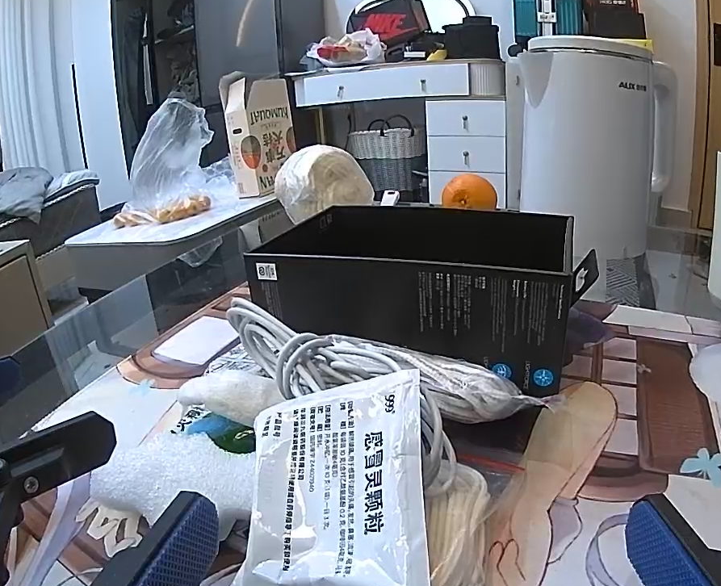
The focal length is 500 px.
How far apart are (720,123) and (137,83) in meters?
3.184

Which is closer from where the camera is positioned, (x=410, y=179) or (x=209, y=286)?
(x=209, y=286)

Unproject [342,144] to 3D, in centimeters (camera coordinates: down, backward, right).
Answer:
(-83.2, -268.3, -11.2)

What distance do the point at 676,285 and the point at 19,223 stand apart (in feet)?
6.318

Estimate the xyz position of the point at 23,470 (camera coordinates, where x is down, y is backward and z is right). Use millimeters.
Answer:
(46, -113, -101)

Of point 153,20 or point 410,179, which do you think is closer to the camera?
point 410,179

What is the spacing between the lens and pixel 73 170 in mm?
3123

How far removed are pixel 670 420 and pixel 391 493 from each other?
0.538 feet

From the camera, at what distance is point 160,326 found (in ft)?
1.265

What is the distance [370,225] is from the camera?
1.170ft

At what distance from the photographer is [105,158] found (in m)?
2.977

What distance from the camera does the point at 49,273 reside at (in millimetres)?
1651

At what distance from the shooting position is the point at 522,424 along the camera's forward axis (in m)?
0.226

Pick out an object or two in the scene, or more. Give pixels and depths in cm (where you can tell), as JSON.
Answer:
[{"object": "cable", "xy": [336, 357]}, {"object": "white kettle", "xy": [593, 141], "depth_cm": 41.4}, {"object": "orange", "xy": [469, 194], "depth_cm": 53.7}, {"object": "bagged cream cord", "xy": [465, 528]}]

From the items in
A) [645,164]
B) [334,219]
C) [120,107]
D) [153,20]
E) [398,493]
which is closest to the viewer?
[398,493]

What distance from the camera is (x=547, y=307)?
0.708 feet

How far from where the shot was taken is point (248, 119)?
1.244 metres

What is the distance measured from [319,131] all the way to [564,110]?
6.807 ft
